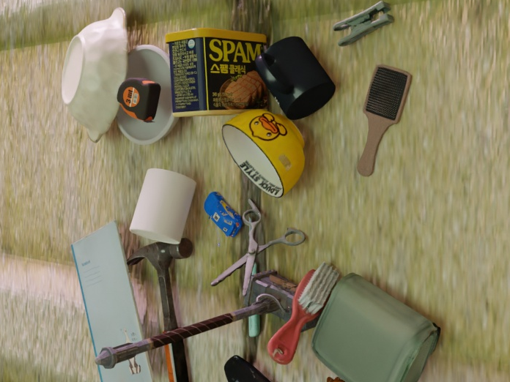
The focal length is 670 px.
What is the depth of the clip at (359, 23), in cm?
80.6
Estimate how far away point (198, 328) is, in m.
0.734
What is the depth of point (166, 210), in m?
0.946
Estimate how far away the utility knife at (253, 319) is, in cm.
92.2
